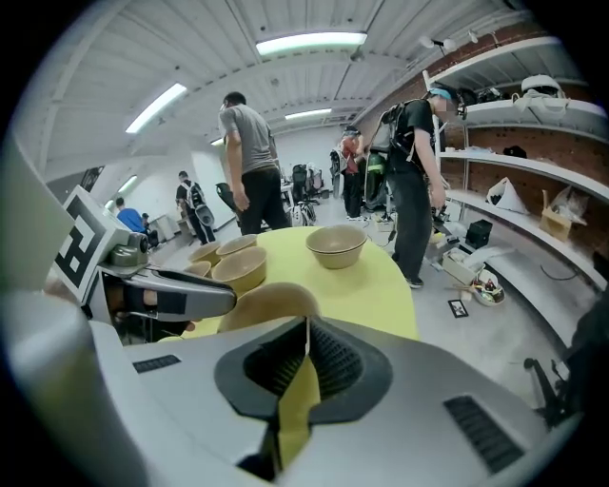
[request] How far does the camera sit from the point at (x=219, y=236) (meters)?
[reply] 3.475m
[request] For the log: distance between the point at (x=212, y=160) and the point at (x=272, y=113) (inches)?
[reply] 98.0in
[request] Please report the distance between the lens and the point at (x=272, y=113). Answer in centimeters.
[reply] 322.5cm
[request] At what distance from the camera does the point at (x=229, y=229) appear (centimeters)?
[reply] 384.0cm
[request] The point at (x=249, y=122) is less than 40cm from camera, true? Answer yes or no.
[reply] no
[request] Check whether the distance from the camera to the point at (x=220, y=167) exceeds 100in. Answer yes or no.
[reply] yes
